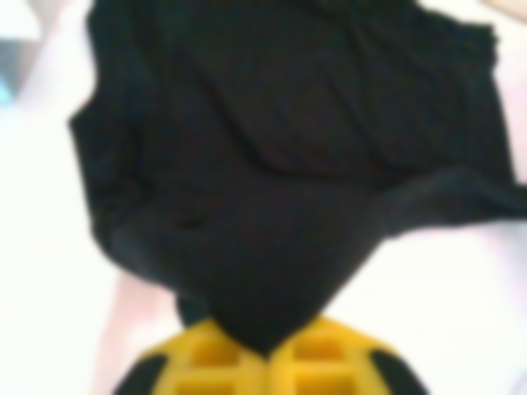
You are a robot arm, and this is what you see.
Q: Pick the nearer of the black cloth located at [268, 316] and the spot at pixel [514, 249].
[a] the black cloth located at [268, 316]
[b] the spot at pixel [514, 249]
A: a
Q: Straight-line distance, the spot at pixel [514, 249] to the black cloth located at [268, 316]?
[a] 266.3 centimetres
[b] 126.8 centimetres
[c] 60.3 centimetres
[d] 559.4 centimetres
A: c
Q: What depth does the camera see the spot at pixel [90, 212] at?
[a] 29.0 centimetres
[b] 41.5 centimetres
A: a
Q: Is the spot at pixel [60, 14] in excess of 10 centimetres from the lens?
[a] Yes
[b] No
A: a
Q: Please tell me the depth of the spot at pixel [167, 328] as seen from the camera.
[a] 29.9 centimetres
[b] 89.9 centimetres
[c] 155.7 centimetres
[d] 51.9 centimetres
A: a
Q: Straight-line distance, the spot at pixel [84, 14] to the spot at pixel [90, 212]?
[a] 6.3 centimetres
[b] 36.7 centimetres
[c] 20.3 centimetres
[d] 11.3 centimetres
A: c
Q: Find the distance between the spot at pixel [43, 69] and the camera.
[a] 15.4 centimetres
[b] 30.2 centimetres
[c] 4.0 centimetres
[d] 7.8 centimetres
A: b
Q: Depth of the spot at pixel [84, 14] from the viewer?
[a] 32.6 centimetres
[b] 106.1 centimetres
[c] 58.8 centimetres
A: a
